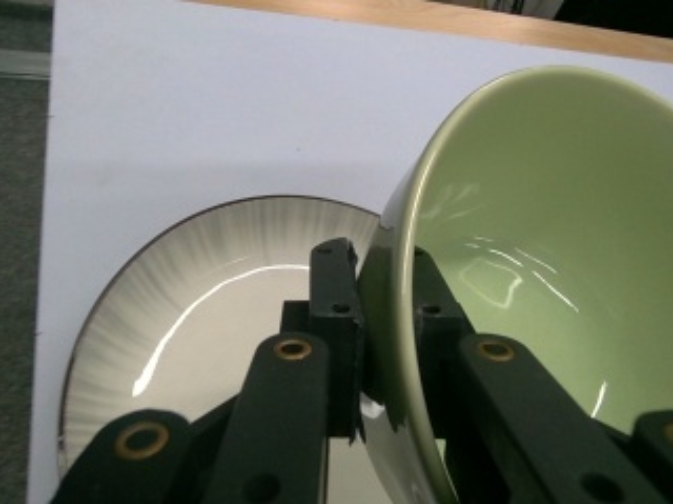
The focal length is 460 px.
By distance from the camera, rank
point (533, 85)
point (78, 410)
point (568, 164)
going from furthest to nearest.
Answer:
point (78, 410) → point (568, 164) → point (533, 85)

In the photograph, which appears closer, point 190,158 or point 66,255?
point 66,255

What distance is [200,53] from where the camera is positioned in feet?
0.964

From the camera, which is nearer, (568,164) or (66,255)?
(568,164)

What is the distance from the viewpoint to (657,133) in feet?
0.366

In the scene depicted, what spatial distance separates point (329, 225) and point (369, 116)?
0.119m

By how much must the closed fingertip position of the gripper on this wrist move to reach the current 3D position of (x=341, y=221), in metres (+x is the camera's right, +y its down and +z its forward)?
(-0.004, -0.022, 0.117)

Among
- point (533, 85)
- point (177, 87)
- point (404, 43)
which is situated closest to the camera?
point (533, 85)

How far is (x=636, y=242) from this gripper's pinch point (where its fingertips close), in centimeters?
8.2

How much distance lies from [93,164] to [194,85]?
8.6 centimetres

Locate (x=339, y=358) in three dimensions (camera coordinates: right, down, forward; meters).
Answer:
(0.000, 0.017, 0.074)

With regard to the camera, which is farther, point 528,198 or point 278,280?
point 278,280

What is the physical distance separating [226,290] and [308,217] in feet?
0.174

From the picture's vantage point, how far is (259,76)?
300 millimetres

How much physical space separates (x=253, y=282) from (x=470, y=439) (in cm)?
15.9

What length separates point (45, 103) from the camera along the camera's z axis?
1.009 metres

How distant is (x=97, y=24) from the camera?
0.279 meters

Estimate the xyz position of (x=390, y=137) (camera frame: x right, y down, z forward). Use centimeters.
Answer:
(3.5, -7.7, 30.7)

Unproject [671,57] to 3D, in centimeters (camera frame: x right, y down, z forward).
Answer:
(42.6, -24.8, 59.3)

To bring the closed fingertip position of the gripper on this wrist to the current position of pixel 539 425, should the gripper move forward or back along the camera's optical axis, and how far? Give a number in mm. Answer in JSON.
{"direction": "back", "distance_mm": 60}

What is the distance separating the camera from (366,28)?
1.234 ft

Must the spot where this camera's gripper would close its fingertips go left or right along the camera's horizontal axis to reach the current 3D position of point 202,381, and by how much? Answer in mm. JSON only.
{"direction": "left", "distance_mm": 60}

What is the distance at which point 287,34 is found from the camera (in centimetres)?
33.6

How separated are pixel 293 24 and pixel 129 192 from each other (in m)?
0.204

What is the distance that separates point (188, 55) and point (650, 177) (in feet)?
0.877

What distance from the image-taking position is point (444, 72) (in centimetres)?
37.5

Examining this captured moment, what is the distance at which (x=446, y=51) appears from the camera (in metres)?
0.397
